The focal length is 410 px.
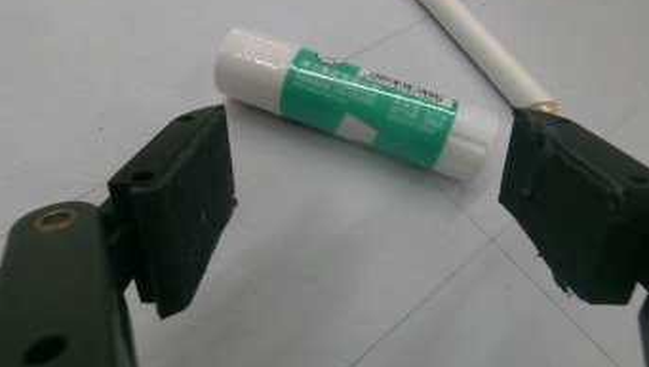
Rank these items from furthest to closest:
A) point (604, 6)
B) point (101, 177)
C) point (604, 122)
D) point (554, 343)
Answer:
1. point (604, 6)
2. point (604, 122)
3. point (101, 177)
4. point (554, 343)

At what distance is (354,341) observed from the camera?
119mm

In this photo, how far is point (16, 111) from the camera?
15.2 cm

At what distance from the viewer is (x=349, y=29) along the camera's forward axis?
7.21 inches

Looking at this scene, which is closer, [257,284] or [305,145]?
[257,284]

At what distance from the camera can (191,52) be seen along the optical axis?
0.560ft

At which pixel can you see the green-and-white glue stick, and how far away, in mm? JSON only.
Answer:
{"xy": [356, 103], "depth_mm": 134}

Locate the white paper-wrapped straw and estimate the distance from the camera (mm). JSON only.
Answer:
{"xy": [455, 25], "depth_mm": 177}

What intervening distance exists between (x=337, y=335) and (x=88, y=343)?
0.080 metres

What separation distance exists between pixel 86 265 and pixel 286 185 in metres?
0.084

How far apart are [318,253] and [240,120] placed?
0.059m

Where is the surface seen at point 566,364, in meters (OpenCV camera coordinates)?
(0.071, 0.053, 0.118)

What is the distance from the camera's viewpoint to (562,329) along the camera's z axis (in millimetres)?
123

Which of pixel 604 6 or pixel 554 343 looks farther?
pixel 604 6

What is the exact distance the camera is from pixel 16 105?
153 millimetres

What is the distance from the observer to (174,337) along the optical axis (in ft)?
0.384

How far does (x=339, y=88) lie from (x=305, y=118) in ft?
0.055

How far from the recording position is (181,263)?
3.14 inches

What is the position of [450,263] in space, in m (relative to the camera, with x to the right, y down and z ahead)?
(0.040, 0.026, 0.132)
